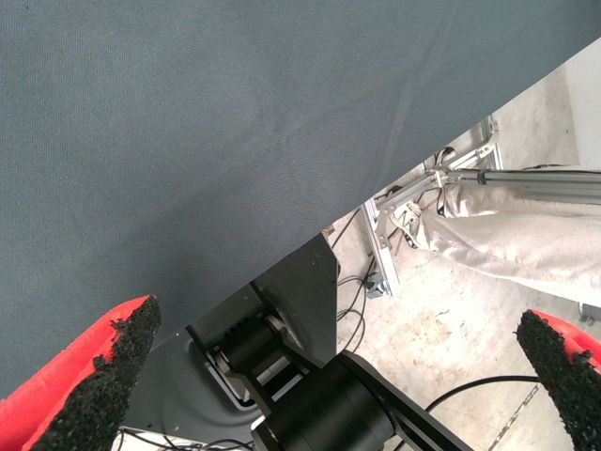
more distant of the surface at [585, 386] / the surface at [428, 287]	The surface at [428, 287].
estimated depth of the surface at [60, 123]	16.6 cm.
the surface at [424, 241] observed depth	138.2 cm.
the surface at [406, 170] distance from viewpoint	27.4 cm.
the surface at [279, 435] depth (from camera)	45.2 cm.
the surface at [4, 128]–the surface at [60, 123] distance	2.1 cm.
the surface at [424, 241] / the surface at [585, 386] distance	136.5 cm.
